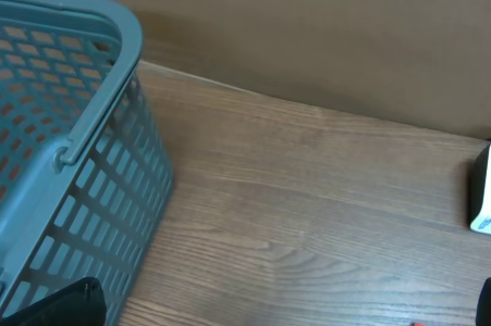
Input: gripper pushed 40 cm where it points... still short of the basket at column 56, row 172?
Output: No.
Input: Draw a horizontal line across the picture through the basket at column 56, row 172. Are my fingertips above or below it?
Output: Below.
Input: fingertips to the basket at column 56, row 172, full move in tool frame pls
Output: 17.5 cm left, 4.5 cm down and 16.9 cm forward.
